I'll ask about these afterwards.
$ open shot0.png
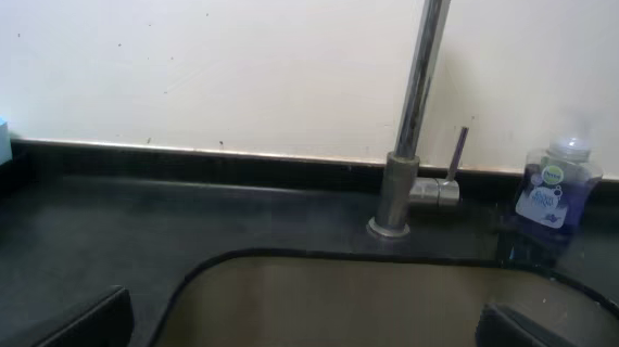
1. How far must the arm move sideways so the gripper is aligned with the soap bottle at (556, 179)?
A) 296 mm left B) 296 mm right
B
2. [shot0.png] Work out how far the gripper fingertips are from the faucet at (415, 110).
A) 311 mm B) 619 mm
A
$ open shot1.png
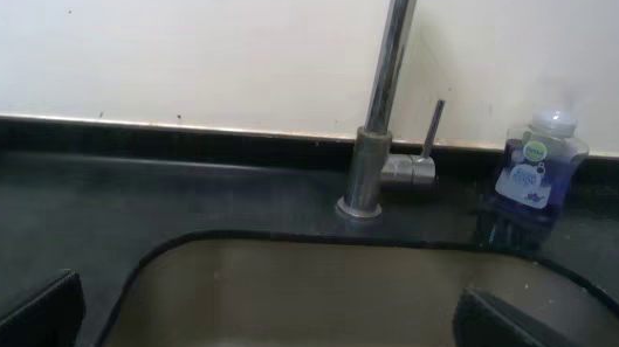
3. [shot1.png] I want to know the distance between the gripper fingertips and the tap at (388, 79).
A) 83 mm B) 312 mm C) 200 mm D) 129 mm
B
